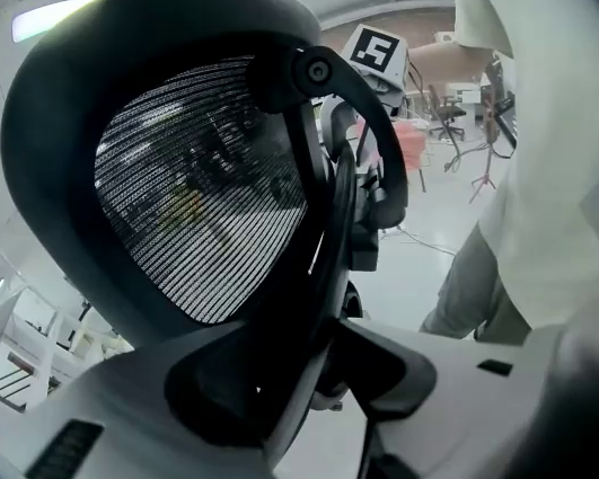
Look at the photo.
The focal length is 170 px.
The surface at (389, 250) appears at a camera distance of 1.24 m.
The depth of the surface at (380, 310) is 0.99 m.
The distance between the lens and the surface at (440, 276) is 0.96 m.
